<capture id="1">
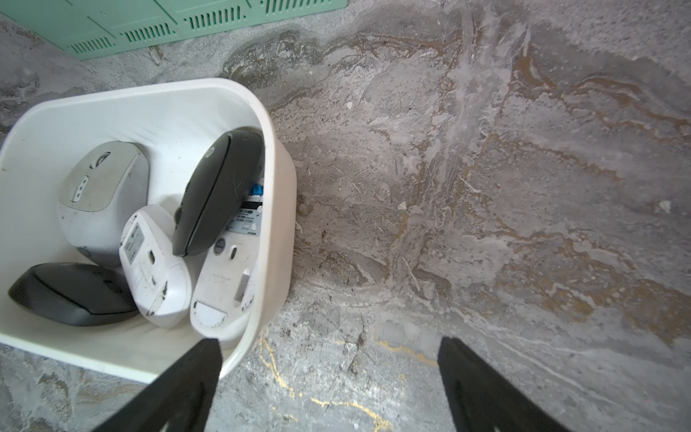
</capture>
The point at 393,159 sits 179 millimetres from the camera.
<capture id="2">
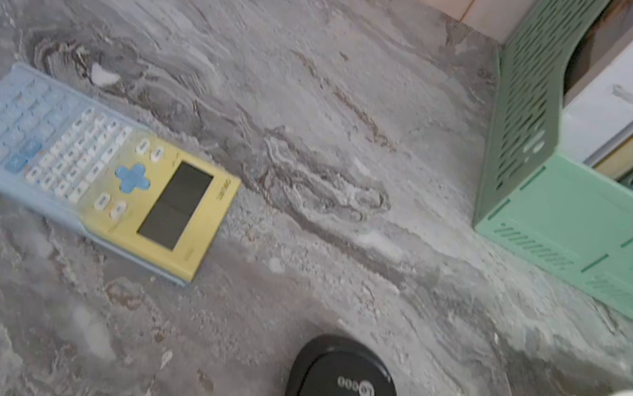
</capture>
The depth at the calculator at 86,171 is 273 millimetres.
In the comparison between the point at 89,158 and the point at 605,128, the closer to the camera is the point at 89,158.
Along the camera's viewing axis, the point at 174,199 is 285 millimetres out.
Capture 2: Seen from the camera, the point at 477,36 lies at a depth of 543 millimetres.
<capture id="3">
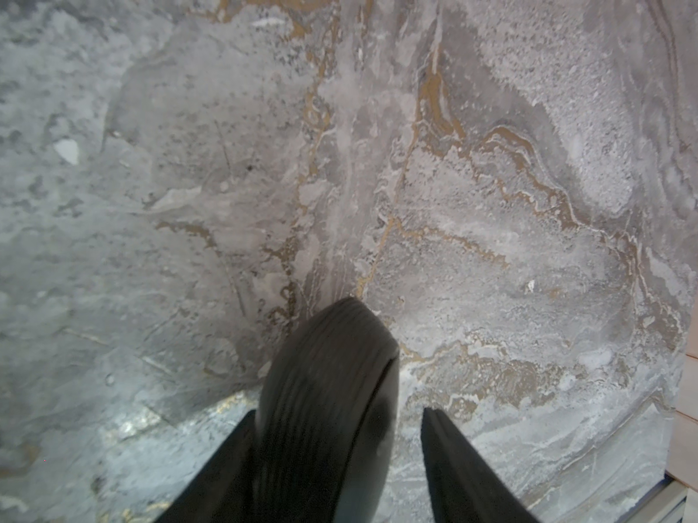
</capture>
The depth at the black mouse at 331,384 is 74 millimetres.
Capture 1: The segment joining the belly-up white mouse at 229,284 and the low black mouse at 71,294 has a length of 120 millimetres.
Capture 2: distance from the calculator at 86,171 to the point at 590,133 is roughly 329 millimetres
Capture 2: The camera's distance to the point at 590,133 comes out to 344 millimetres.
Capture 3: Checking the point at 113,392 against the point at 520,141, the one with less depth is the point at 113,392.
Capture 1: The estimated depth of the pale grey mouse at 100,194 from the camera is 203 millimetres.
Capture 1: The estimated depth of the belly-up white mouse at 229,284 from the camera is 156 millimetres.
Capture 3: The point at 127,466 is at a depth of 98 millimetres.
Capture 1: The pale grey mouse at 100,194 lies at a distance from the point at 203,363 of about 201 millimetres.
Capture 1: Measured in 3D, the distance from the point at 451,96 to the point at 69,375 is 414 millimetres.
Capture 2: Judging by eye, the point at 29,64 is 321 millimetres from the camera.
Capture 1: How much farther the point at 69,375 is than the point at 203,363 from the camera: 151 millimetres.
